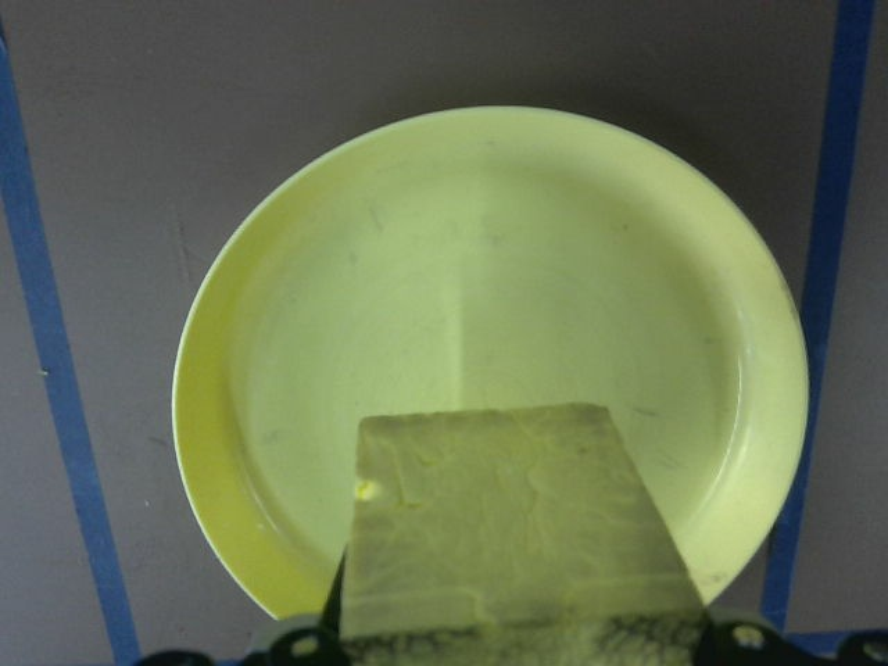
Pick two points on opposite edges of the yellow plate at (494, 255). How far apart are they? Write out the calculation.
Physical size ≈ 18.1 cm
Opposite edges: (176, 369), (803, 346)
Apparent size = sqrt((803 - 176)^2 + (369 - 346)^2) = 627 px
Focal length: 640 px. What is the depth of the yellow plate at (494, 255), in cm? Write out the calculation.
Depth = focal length * physical size / apparent size = 640 * 18.1 / 627 = 18.5 cm
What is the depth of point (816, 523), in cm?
22.6
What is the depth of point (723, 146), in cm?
18.5
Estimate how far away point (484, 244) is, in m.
0.19
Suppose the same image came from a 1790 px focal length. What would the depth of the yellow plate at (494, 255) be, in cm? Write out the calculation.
Depth = focal length * physical size / apparent size = 1790 * 18.1 / 627 = 51.7 cm
